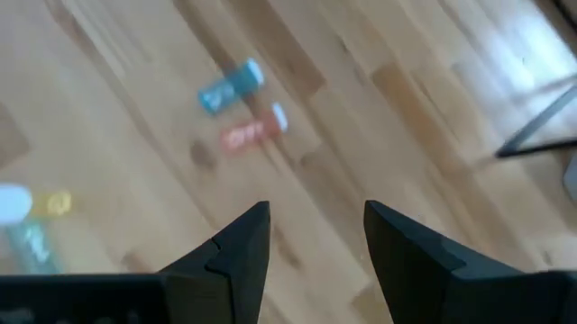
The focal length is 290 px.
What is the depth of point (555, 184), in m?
0.35
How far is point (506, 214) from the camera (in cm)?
33.1
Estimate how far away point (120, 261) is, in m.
0.26
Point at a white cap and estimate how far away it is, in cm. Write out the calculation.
Location: (14, 193)
Endpoints: (16, 184), (16, 222)
Size in the image = 222 − 184 = 38 px
True size ≈ 2.7 cm
Depth = focal length × true size ÷ size in the image = 290 × 2.7 ÷ 38 = 20.6 cm
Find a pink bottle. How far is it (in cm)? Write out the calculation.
Location: (255, 130)
Endpoints: (221, 146), (285, 114)
Size in the image = √((285 − 221)² + (146 − 114)²) = 72 px
True size ≈ 7.2 cm
Depth = focal length × true size ÷ size in the image = 290 × 7.2 ÷ 72 = 29.0 cm
